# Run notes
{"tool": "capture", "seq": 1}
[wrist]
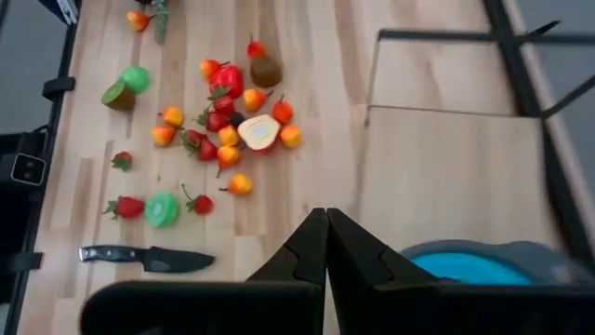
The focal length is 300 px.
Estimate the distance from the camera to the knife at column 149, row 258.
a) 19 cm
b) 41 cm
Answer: b)
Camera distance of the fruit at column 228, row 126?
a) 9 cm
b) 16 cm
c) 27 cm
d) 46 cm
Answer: d)
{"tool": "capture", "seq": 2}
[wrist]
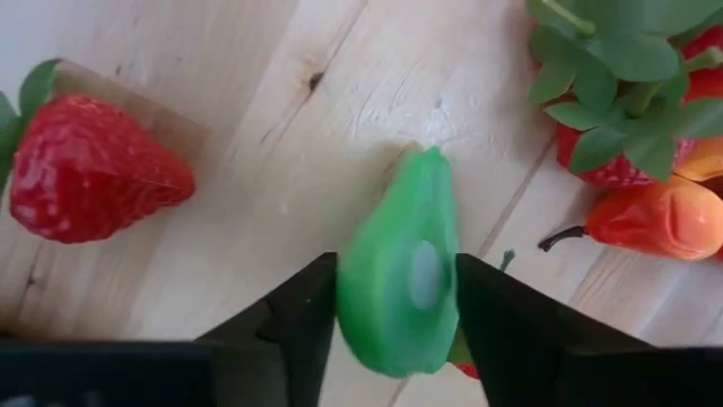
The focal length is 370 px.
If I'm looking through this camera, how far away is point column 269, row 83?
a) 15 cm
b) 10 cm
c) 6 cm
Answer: b)
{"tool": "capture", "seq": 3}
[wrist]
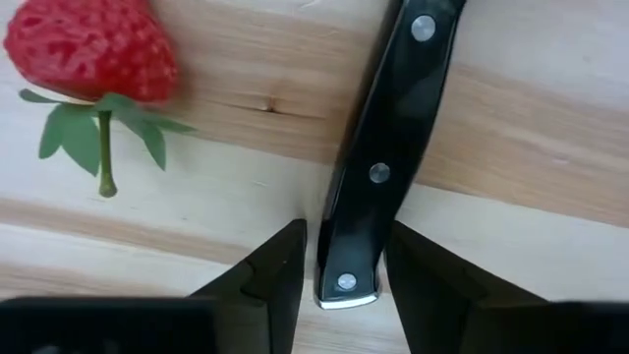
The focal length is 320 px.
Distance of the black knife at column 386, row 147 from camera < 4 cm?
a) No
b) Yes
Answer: a)
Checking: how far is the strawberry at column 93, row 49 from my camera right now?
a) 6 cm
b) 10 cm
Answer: a)
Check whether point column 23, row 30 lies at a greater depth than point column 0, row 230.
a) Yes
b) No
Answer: b)
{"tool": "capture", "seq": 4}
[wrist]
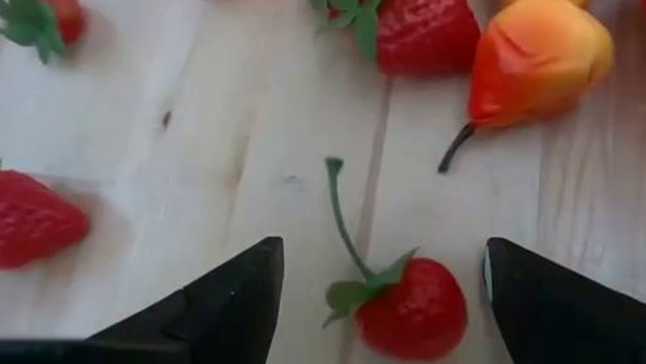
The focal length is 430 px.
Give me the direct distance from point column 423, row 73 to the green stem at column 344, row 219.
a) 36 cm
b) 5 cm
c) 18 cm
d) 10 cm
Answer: b)
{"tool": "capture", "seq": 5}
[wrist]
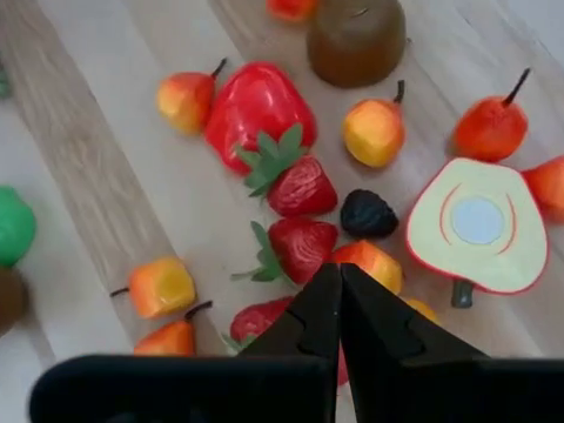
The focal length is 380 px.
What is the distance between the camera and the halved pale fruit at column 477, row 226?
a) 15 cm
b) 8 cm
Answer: a)
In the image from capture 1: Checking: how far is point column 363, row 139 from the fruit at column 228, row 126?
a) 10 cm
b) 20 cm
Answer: b)
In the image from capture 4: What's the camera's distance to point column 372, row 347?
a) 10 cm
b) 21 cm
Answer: a)
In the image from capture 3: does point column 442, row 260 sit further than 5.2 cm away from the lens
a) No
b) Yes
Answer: b)
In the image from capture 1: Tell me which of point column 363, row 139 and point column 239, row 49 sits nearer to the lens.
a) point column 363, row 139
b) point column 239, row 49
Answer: a)
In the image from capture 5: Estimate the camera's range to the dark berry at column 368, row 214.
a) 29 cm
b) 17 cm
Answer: b)
